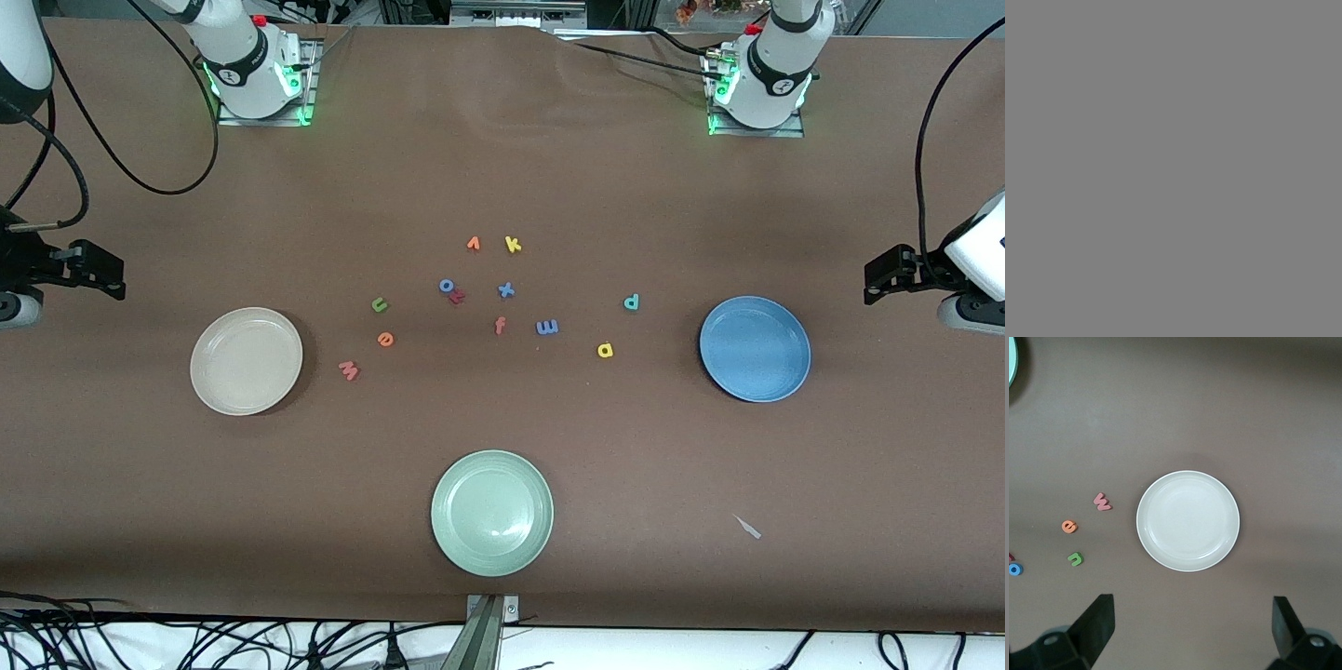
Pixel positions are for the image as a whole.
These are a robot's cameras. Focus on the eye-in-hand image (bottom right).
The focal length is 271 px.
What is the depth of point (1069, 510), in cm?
53.9
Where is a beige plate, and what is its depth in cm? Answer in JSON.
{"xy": [1189, 521], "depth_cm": 53.7}
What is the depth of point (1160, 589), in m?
0.56
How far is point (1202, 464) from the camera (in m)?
0.53
